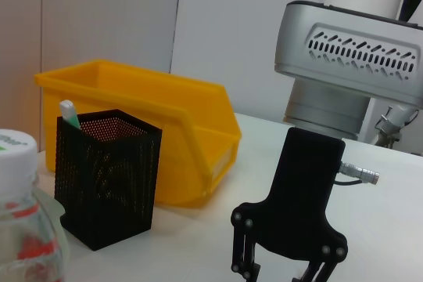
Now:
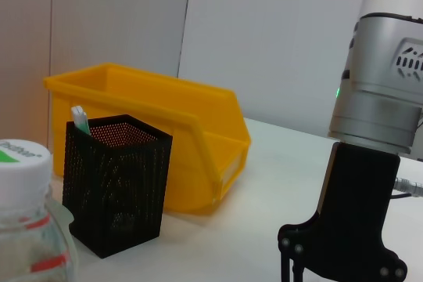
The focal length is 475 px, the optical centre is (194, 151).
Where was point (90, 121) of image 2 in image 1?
[80, 116]
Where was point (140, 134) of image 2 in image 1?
[130, 128]
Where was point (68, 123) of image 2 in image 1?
[58, 118]
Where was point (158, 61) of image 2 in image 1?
[150, 58]
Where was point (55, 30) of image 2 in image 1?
[45, 27]
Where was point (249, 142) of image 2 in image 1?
[240, 135]
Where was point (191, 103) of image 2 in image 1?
[181, 98]
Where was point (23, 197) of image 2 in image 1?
[9, 183]
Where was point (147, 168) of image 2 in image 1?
[137, 161]
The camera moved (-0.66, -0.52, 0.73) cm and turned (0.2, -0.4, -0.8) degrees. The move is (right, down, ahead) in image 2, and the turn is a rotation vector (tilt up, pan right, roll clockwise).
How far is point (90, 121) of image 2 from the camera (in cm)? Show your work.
Same point in image 1: (80, 116)
Lens distortion: small
Without the rotation = (80, 116) rotated by (-0.2, 0.4, 0.8) degrees = (84, 116)
Parallax in x = 84 - 90 = -6 px, too small to triangulate
Depth by eye ≈ 45.6 cm
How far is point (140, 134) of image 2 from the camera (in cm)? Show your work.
Same point in image 1: (130, 128)
Lens distortion: small
Without the rotation = (130, 128) rotated by (-0.2, 0.4, 0.8) degrees = (134, 129)
Parallax in x = 134 - 140 = -6 px, too small to triangulate
Depth by eye ≈ 47.5 cm
